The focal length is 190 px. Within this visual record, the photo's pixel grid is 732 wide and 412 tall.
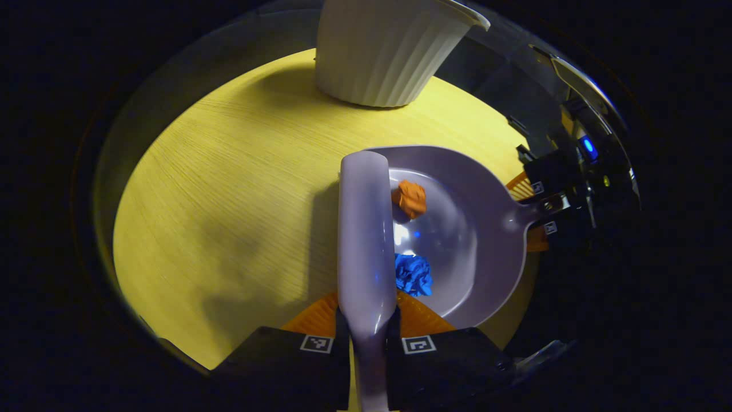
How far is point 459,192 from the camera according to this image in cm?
18.6

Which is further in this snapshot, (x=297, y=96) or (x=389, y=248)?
(x=297, y=96)

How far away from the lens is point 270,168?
163mm

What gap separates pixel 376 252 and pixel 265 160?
152 millimetres

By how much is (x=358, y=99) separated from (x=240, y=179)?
18.2cm

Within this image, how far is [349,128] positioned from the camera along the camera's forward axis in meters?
0.201

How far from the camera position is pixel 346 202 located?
0.123 meters

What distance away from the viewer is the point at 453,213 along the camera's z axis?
0.184 meters

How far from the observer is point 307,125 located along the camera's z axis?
19.0 centimetres

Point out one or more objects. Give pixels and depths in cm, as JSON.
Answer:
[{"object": "broom", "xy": [366, 229], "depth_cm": 11.4}]

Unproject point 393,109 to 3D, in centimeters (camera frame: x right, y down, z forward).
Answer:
(4.1, -16.8, 23.0)

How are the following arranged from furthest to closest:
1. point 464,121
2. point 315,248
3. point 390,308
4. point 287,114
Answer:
point 464,121 → point 287,114 → point 315,248 → point 390,308

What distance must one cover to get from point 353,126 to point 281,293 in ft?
0.719

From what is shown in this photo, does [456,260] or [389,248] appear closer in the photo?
[389,248]

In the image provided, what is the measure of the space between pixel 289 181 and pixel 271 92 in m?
0.193

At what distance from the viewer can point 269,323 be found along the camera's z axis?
0.394 ft

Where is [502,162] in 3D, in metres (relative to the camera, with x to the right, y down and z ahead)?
(0.243, -0.094, 0.248)

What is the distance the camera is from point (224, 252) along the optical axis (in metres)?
0.130
